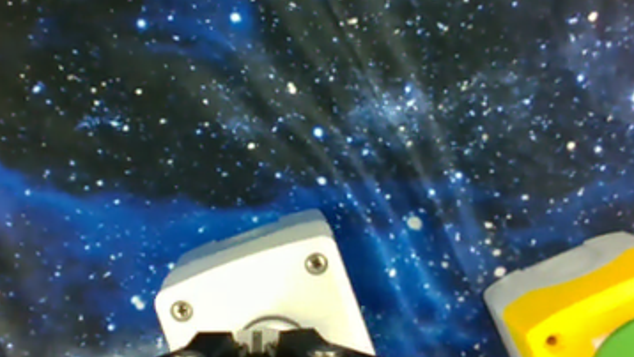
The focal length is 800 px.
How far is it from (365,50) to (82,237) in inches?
6.02

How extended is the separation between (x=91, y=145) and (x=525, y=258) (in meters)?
0.202

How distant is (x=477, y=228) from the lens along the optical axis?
1.203ft

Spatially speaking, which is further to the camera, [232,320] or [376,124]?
[376,124]

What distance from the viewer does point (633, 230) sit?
370 mm

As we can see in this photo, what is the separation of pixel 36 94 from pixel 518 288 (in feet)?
0.744

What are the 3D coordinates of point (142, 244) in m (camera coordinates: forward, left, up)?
(0.360, 0.079, -0.030)

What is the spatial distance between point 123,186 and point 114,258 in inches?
1.32

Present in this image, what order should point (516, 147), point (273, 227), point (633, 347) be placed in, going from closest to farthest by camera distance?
1. point (633, 347)
2. point (273, 227)
3. point (516, 147)

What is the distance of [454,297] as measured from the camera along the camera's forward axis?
1.211 ft

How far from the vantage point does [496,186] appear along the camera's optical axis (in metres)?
0.365

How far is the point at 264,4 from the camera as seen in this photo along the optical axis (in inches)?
13.80

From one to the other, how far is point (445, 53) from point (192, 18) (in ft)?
0.373

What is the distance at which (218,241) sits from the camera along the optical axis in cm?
35.8

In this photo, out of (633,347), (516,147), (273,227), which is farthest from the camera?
(516,147)

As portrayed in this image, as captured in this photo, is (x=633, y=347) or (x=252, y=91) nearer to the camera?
(x=633, y=347)

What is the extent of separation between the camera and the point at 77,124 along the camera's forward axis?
352 millimetres

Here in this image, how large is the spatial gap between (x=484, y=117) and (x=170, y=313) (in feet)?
0.540

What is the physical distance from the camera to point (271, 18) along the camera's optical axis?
1.153ft

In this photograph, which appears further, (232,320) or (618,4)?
(618,4)

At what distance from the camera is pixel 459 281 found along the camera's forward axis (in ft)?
1.210

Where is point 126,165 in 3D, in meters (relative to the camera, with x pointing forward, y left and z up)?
(0.356, 0.086, 0.006)

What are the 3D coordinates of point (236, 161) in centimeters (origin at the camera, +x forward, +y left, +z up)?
(35.8, 3.6, 0.8)
